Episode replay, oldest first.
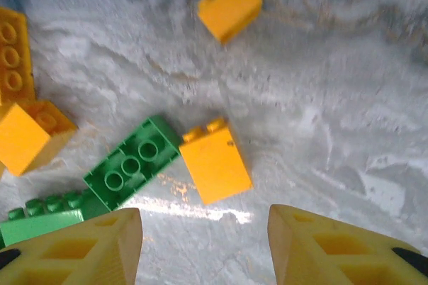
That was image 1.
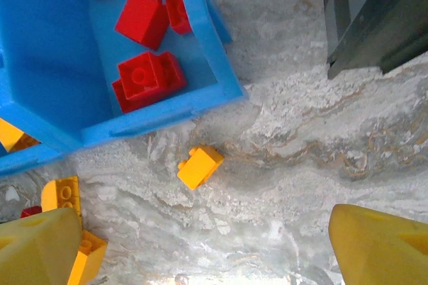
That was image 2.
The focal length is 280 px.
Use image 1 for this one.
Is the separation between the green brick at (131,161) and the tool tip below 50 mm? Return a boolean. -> False
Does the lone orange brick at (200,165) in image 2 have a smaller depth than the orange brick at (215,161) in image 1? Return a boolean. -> False
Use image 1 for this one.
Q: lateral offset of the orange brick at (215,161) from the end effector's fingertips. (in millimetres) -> Right by 7 mm.
